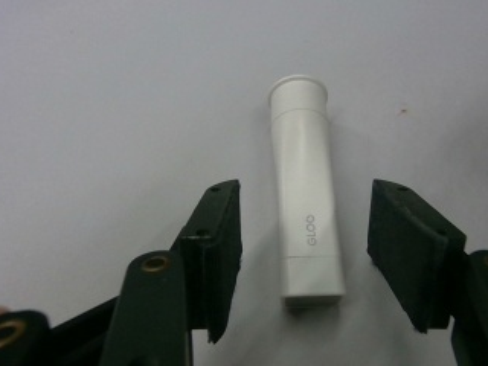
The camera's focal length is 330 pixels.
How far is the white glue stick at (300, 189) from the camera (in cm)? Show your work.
Actual span ≈ 2.0 cm
Edges: (278, 191), (333, 188)
Apparent span = √((333 − 278)² + (191 − 188)²) = 55 px
Depth = focal length × actual span ÷ apparent span = 330 × 2.0 ÷ 55 = 12.0 cm
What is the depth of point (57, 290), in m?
0.122
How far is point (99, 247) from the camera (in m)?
0.131
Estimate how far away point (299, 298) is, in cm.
9.9
